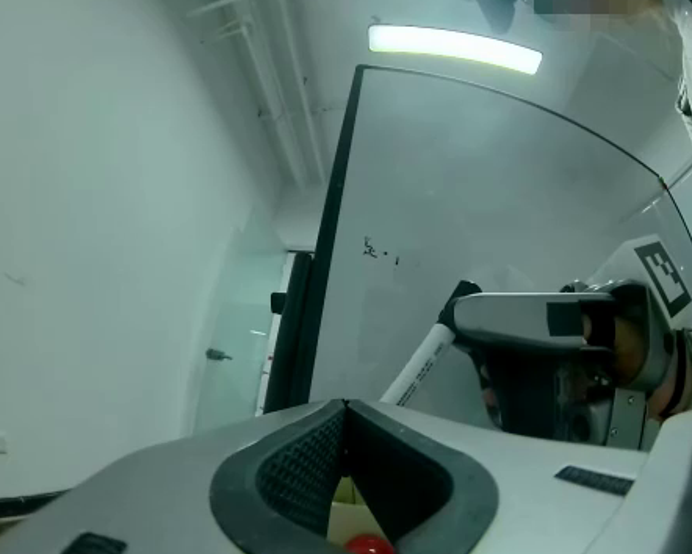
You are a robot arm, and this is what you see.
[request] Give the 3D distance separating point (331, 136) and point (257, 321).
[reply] about 224.8 cm
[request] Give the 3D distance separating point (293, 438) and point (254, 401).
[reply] about 265.7 cm
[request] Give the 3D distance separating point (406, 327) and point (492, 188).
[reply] about 27.4 cm
